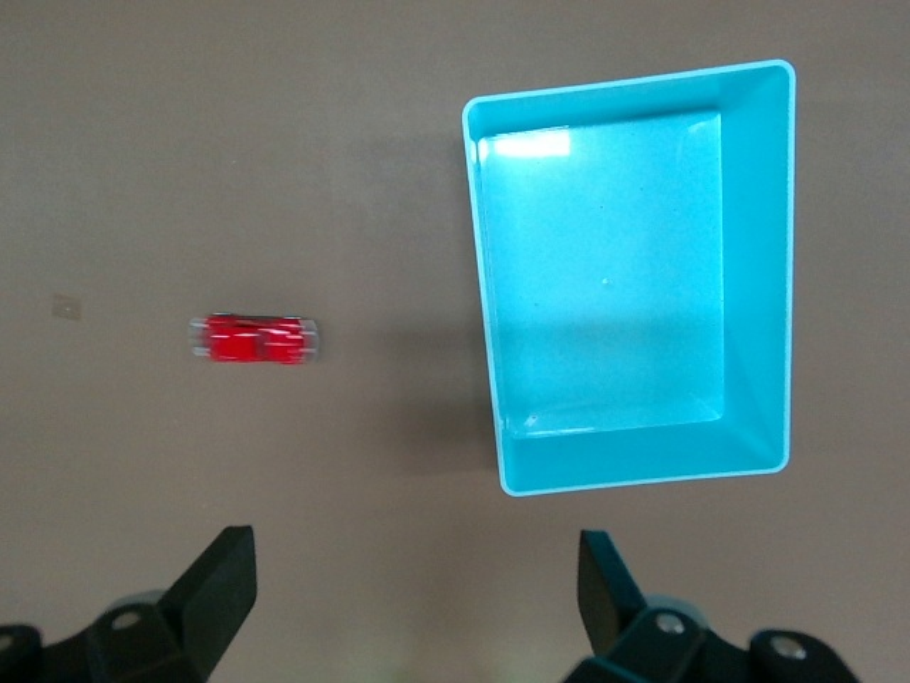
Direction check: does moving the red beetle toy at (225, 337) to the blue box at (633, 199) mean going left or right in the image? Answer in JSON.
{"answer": "right"}
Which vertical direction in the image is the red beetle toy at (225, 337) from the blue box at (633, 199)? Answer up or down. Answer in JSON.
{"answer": "down"}
